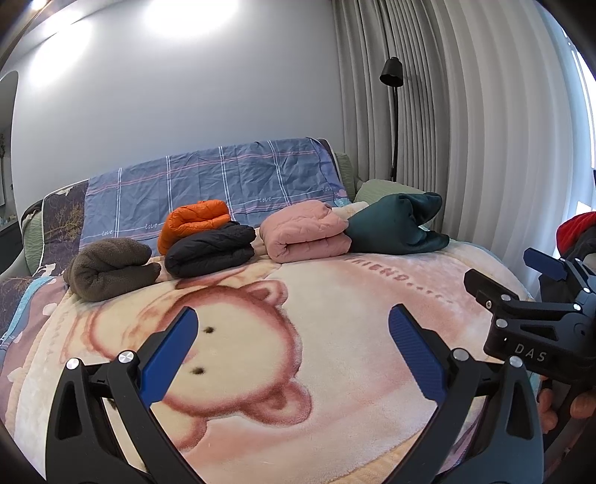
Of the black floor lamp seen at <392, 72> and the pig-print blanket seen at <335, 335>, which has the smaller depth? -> pig-print blanket
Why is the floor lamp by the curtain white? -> It isn't white; it's black.
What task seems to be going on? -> Someone seems to be folding and arranging soft items using hand-held grippers.
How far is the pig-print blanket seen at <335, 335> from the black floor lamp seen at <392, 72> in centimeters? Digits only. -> 117.5
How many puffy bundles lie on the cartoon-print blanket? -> There are five puffy bundles.
